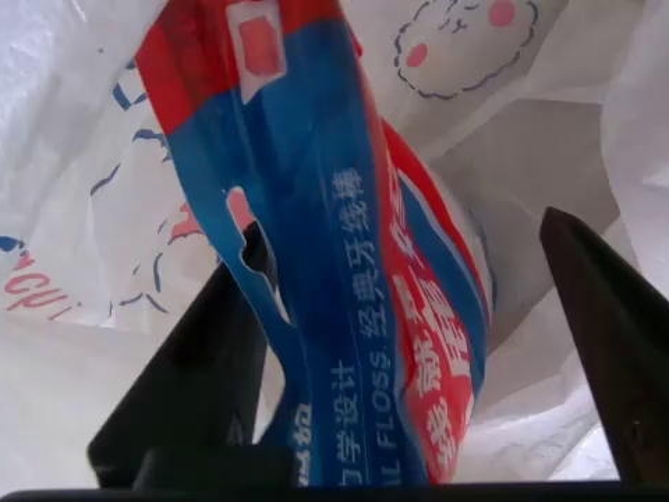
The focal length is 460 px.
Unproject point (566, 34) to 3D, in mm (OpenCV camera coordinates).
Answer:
(91, -86, 173)

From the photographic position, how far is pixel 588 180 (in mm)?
185

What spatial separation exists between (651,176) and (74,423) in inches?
9.73

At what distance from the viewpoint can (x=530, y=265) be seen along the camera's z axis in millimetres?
196

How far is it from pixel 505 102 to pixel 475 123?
0.052 ft

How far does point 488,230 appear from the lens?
8.11 inches

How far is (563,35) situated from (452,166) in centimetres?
6.9

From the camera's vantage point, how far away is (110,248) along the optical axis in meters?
0.193

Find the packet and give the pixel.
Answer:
(346, 321)

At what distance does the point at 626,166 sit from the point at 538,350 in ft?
0.271

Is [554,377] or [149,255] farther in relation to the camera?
[149,255]

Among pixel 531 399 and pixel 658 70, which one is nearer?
pixel 658 70

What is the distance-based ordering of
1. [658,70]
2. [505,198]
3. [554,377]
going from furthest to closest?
1. [505,198]
2. [554,377]
3. [658,70]

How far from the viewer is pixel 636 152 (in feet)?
0.404

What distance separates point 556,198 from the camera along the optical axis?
194 mm

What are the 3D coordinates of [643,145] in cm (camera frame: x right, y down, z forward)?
(8.7, -3.0, 12.2)

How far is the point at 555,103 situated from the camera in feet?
0.636

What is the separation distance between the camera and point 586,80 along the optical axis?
17.9 centimetres
